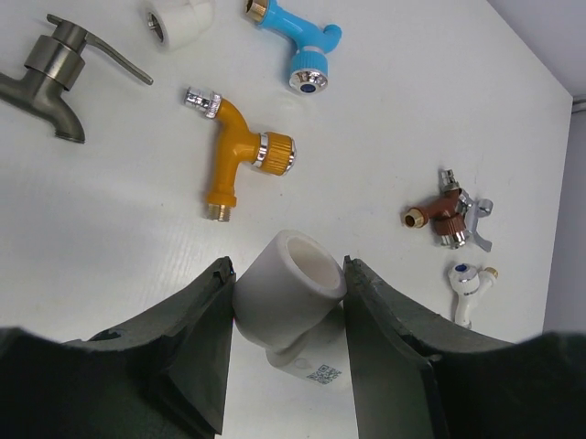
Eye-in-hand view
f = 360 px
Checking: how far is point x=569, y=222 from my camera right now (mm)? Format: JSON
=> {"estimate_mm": 714}
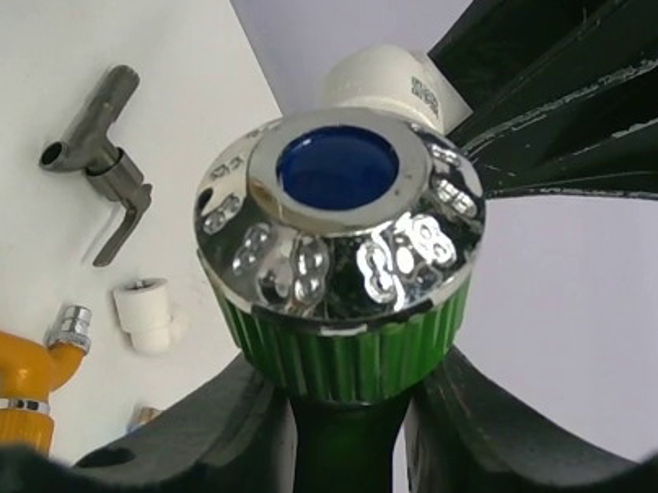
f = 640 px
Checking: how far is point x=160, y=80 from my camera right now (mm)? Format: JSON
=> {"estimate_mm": 510}
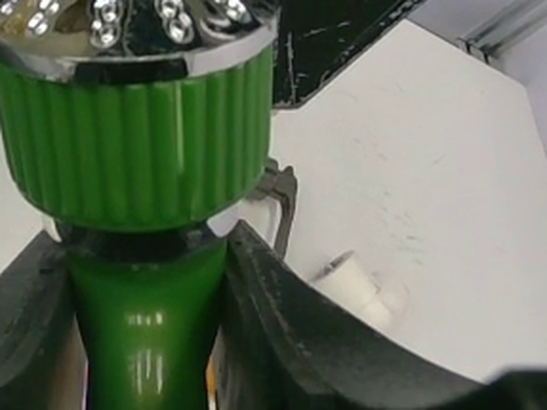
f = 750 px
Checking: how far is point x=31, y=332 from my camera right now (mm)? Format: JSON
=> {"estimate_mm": 86}
